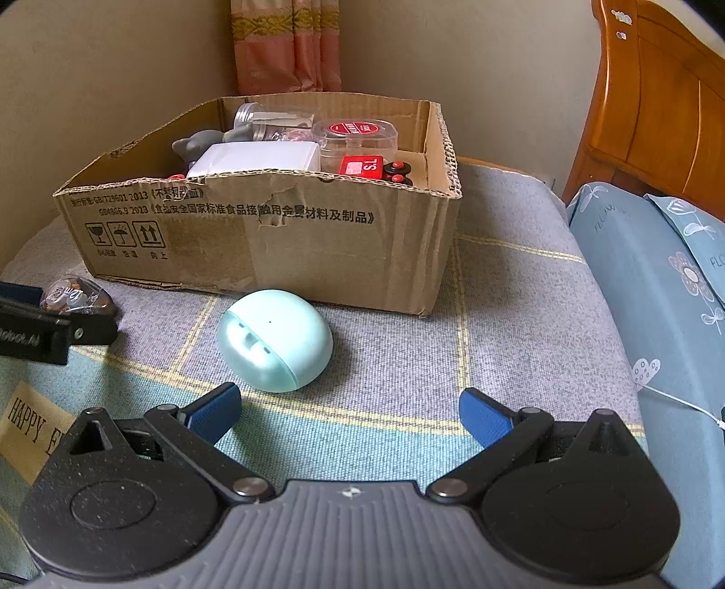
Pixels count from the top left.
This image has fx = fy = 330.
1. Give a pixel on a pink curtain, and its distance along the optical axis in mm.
(288, 45), 523mm
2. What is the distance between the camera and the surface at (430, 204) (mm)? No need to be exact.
131mm
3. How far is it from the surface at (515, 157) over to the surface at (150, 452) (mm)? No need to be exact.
1110mm
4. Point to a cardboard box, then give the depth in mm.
(272, 245), 160mm
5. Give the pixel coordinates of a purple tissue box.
no purple tissue box in this image
